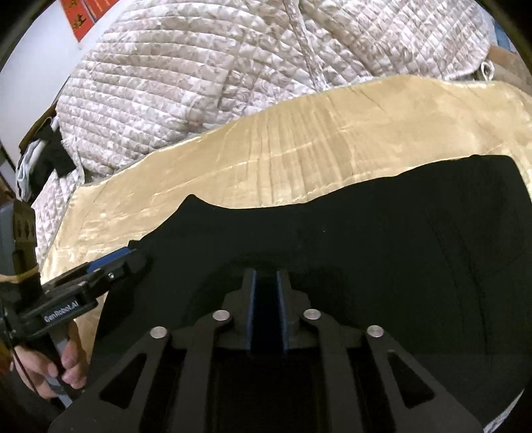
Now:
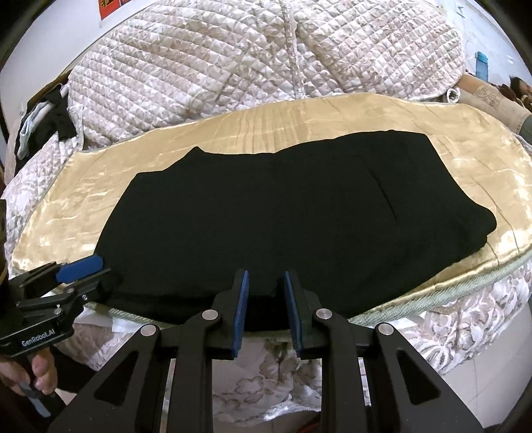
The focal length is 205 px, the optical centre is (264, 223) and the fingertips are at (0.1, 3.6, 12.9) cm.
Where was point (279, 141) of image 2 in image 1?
[308, 170]
